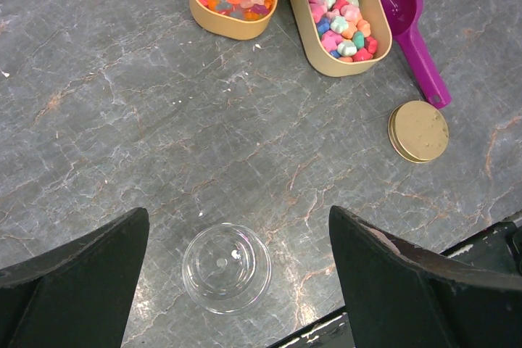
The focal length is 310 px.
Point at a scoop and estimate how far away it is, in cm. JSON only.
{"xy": [408, 30], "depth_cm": 39.7}
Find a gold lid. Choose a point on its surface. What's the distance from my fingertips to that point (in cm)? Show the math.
Where the fingertips would meet: at (237, 214), depth ≈ 14.9 cm
Gold lid: at (416, 122), depth ≈ 40.8 cm
Ahead = object depth - fingertip depth = 40.8 - 14.9 = 25.9 cm
Right of the fingertips ≈ 23.1 cm
Down from the fingertips ≈ -8.7 cm
Straight-line distance = √(ahead² + right² + down²) = √(25.9² + 23.1² + (-8.7)²) = 35.8 cm
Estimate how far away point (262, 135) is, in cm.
37.6
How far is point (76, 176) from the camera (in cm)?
32.8
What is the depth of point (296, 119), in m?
0.388
